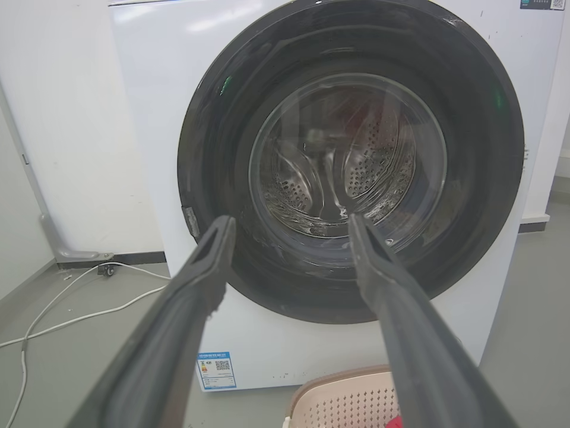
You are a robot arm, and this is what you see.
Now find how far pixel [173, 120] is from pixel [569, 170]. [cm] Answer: 185.6 cm
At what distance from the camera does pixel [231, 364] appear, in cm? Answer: 60.2 cm
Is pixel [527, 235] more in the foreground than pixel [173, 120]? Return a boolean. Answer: false
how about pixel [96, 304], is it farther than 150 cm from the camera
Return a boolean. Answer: false
